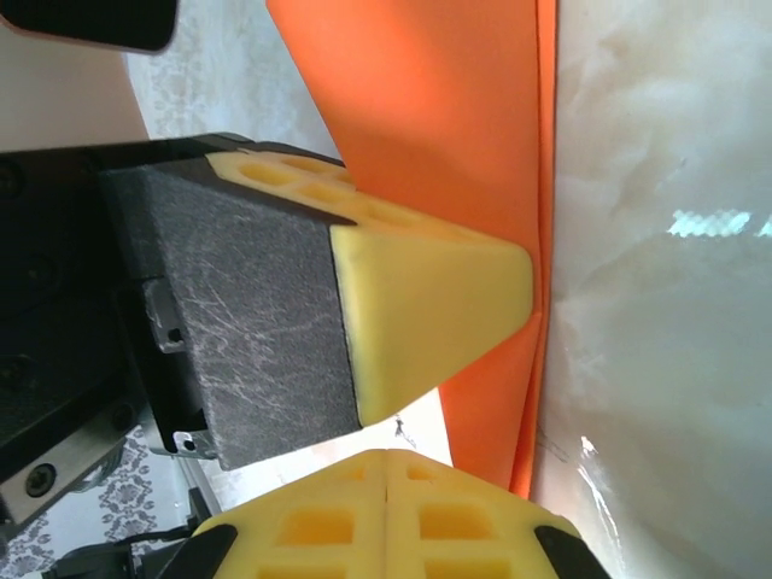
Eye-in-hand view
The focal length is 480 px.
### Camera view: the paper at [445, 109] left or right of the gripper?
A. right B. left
A

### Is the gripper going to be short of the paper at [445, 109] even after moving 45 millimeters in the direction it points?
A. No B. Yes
A

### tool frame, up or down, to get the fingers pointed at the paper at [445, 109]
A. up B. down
A

